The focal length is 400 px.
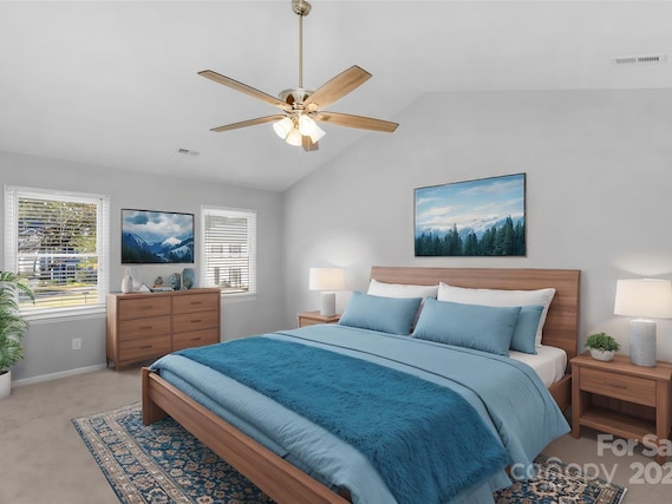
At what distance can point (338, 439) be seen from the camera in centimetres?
167

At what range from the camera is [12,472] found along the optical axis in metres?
2.44

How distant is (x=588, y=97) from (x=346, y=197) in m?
2.73

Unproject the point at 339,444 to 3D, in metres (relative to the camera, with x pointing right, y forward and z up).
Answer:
(0.02, 1.65, -0.80)

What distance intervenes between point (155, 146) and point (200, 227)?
1302 mm

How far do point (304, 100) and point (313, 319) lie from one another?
2.82 m

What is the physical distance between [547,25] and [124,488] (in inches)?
151

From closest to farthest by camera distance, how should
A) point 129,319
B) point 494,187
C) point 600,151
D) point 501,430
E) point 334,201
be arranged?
point 501,430 → point 600,151 → point 494,187 → point 129,319 → point 334,201

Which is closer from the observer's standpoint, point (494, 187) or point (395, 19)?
point (395, 19)

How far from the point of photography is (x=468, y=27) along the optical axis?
2.79 meters

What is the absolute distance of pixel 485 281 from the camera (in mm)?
3643

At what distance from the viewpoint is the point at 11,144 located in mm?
3807

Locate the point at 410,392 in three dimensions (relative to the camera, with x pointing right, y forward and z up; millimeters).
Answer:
(388, 2053, -730)

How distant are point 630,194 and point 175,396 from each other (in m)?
3.55

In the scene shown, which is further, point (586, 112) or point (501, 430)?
point (586, 112)

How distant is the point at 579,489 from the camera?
2.20 meters

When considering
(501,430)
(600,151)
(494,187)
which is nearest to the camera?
(501,430)

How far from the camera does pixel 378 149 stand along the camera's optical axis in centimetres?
465

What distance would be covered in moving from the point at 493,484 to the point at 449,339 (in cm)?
129

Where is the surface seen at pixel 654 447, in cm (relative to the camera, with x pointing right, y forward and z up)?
(203, 250, -125)

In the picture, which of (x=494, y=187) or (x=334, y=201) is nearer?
(x=494, y=187)

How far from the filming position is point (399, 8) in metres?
2.67

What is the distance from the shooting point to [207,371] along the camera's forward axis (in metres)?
2.62
